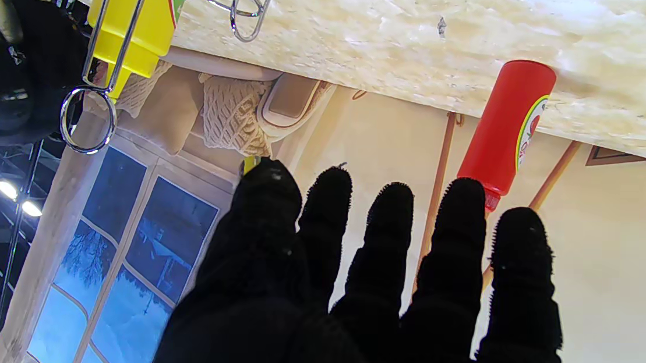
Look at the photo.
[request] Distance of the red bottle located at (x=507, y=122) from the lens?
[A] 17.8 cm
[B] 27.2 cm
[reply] [B] 27.2 cm
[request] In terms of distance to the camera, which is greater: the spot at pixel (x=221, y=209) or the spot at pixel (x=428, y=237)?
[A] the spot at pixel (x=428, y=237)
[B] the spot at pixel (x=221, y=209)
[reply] [B] the spot at pixel (x=221, y=209)
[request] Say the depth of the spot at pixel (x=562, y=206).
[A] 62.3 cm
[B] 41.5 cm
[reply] [B] 41.5 cm
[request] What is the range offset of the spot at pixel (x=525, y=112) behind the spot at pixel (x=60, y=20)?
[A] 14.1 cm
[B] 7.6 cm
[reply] [B] 7.6 cm
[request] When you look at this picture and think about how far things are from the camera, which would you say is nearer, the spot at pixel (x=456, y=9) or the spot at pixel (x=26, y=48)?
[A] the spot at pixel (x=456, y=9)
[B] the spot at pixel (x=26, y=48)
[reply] [B] the spot at pixel (x=26, y=48)
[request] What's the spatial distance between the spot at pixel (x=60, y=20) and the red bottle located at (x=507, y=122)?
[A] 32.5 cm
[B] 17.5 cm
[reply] [A] 32.5 cm
